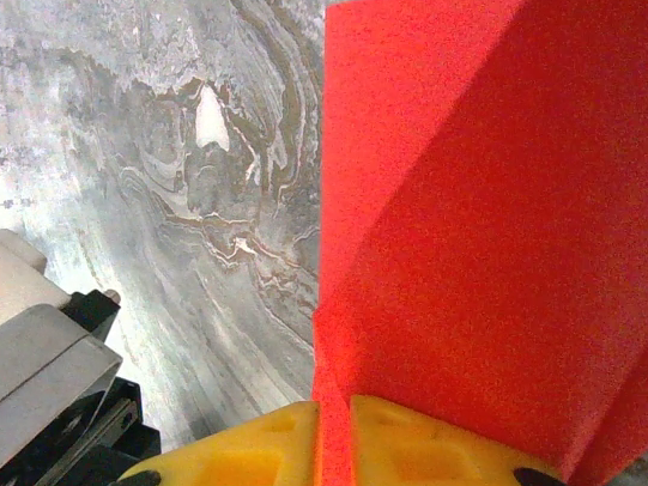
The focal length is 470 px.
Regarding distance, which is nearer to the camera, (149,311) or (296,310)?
(296,310)

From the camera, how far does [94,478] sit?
0.139 meters

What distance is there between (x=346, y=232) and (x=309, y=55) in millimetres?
37

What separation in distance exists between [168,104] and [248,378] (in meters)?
0.094

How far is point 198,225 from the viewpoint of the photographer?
15.4 cm

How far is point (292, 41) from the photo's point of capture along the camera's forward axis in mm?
99

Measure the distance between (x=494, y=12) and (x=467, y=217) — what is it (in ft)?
0.091

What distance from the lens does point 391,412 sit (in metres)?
0.081

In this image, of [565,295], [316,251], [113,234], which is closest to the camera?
[565,295]

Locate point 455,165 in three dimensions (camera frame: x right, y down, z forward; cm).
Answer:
(1.9, -1.1, 6.8)

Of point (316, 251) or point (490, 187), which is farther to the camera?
point (316, 251)

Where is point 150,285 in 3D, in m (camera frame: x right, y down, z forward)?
(-0.076, 0.019, 0.207)

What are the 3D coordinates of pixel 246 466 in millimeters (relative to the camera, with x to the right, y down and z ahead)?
(-12, 34, 71)

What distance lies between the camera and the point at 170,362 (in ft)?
0.659

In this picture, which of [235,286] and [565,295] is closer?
[565,295]

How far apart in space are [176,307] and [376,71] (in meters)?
0.137

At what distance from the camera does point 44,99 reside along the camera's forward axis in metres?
0.338

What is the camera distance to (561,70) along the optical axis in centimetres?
5.5

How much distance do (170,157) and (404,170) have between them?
111mm

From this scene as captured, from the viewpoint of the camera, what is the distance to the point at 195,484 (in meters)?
0.064

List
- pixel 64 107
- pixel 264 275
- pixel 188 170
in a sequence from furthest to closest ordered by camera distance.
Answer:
1. pixel 64 107
2. pixel 188 170
3. pixel 264 275

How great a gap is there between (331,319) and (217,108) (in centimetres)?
6.9

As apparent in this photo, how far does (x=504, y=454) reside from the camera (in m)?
0.066
